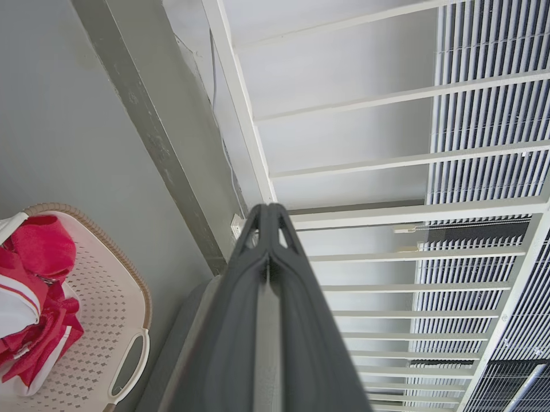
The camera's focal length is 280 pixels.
The spot at <57, 138> and the spot at <323, 129>: distance?
1. 22.1 centimeters
2. 42.4 centimeters
3. 156.2 centimeters
4. 81.4 centimeters

4

In this picture, how far from the camera is the spot at <44, 183>?
1. 44.3 centimeters
2. 23.2 centimeters
3. 12.2 centimeters
4. 6.4 centimeters

1

Find the distance between the spot at <200, 70> and the camera.
1. 312.9 centimeters
2. 587.3 centimeters
3. 88.8 centimeters
4. 166.6 centimeters

3

Camera-to-spot at <482, 80> range?
1. 115.1 centimeters
2. 66.8 centimeters

2

